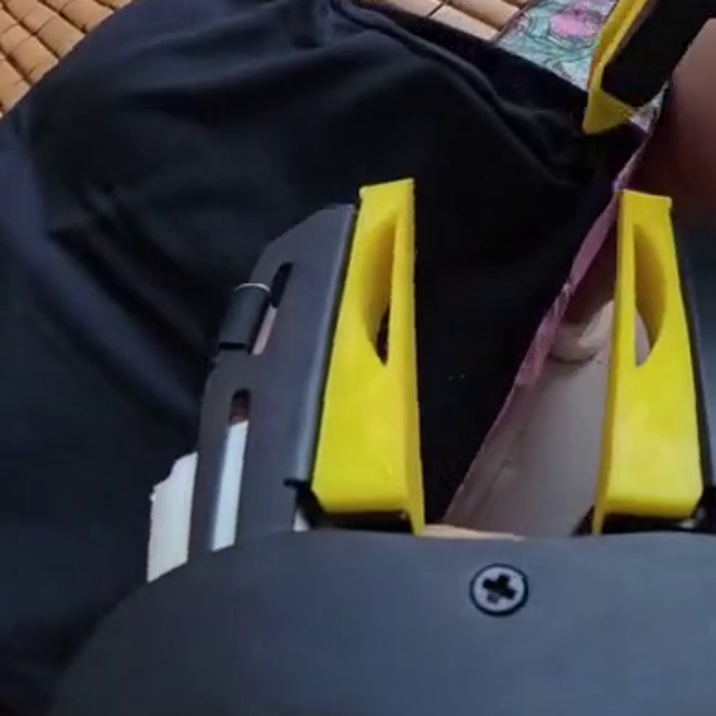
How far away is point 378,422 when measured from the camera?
7.8cm

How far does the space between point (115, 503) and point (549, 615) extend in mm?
204

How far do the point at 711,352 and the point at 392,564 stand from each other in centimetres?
5.7

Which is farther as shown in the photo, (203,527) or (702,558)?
(203,527)

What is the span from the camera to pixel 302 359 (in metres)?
0.086

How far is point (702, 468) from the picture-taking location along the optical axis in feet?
0.203

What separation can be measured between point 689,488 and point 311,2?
0.266 m

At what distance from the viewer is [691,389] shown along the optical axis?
6.9cm

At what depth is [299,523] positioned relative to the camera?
7.2 cm

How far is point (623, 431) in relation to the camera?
6.8 cm

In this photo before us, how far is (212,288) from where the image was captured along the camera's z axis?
0.219 meters

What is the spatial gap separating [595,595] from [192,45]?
0.278 metres

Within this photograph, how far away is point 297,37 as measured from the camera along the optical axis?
0.749ft

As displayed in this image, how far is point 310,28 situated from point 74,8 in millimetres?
229

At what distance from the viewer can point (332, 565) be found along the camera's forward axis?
6.0 centimetres

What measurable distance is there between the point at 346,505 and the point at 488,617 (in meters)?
0.025

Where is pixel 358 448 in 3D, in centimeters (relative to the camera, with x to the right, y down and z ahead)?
(0.0, 1.3, 7.6)

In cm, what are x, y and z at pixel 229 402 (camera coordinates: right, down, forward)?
(-2.0, 0.8, 8.5)

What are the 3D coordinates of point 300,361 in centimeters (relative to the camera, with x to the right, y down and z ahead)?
(-0.9, 0.1, 8.6)
